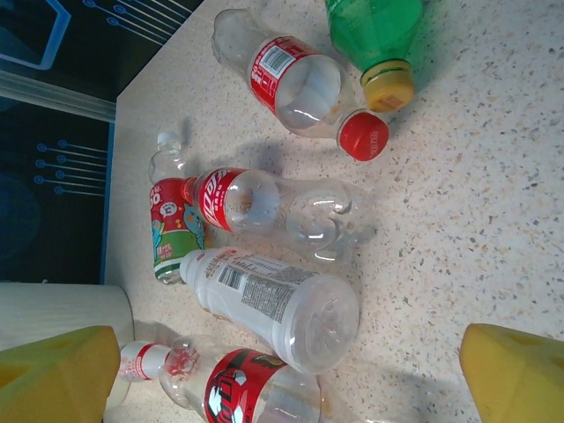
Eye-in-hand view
<question>If this photo were turned upside down, which would then appear higher in it: the green bottle at (373,31) or the white bottle at (300,310)?</question>
<answer>The white bottle.</answer>
<question>Which image direction, left or right, takes a centred tool toward the green bottle at (373,31)?</question>
<answer>Right.</answer>
<question>If the gripper closed right now aiming at the green bottle at (373,31), on which side of the green bottle at (373,31), from the camera's view, would the gripper close, left or right?</question>
<answer>Left.</answer>
